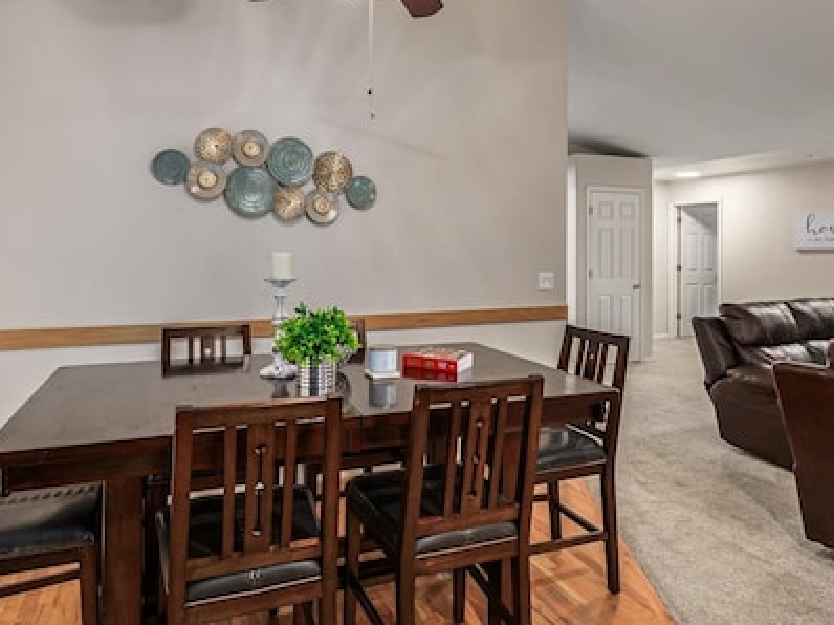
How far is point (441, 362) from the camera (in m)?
2.229
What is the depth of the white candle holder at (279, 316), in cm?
232.2
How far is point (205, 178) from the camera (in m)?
3.129
